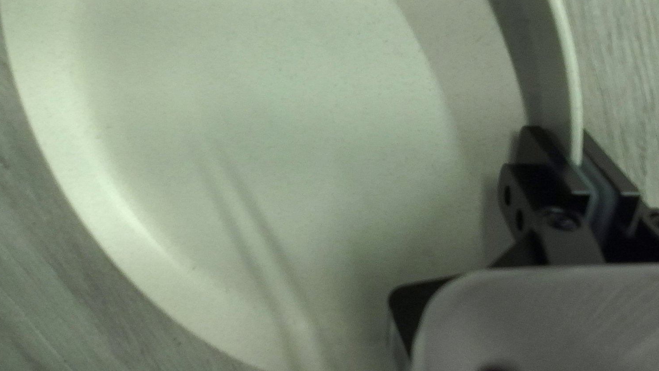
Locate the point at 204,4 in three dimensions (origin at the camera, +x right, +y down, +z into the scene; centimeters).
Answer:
(-4.8, -7.1, 18.8)

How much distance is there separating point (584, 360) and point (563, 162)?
0.244 feet

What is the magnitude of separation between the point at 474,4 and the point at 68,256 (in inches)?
12.10

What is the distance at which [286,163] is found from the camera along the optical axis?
0.674ft

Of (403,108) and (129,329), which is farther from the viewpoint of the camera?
(129,329)

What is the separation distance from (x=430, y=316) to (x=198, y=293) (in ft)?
0.602

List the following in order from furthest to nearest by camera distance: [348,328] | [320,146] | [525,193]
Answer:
[348,328], [320,146], [525,193]

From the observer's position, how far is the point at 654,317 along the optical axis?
0.230ft

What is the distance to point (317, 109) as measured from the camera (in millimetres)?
189

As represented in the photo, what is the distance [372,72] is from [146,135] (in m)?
0.113

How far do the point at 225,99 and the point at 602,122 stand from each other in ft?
0.491

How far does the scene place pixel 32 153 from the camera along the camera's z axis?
0.292 metres

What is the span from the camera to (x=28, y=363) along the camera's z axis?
1.451 feet

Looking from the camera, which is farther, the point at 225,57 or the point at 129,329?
the point at 129,329

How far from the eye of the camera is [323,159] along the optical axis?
0.648 feet

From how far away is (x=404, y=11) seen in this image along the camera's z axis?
0.161 meters

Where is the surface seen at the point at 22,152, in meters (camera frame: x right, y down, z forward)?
(-0.181, -0.020, 0.294)

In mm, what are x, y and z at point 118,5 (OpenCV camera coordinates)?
(-87, -74, 200)

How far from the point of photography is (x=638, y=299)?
0.073 metres

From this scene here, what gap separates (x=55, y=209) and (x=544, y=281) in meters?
0.313

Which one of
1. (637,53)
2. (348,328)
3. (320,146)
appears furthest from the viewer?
(348,328)

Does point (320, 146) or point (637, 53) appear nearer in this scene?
point (637, 53)

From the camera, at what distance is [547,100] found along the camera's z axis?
5.57 inches
